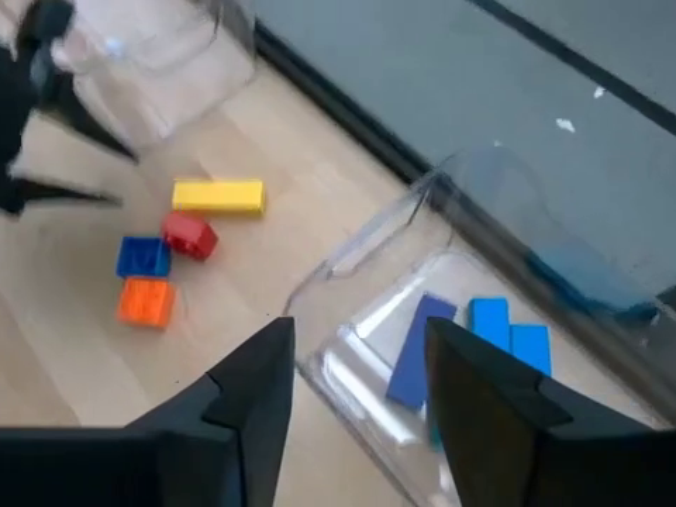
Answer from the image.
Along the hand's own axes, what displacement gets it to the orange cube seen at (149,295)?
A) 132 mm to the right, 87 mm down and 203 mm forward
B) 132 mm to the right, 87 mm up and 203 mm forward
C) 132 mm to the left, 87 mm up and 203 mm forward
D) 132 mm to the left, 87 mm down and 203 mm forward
D
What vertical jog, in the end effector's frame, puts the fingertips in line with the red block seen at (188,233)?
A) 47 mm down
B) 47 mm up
A
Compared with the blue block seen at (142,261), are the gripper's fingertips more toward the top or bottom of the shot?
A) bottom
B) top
A
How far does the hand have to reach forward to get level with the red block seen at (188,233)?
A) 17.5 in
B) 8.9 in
B
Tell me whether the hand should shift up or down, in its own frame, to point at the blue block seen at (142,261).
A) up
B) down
B
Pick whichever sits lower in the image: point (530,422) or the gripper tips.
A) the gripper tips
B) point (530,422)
B
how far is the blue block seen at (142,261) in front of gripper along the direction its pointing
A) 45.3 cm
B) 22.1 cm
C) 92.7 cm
B
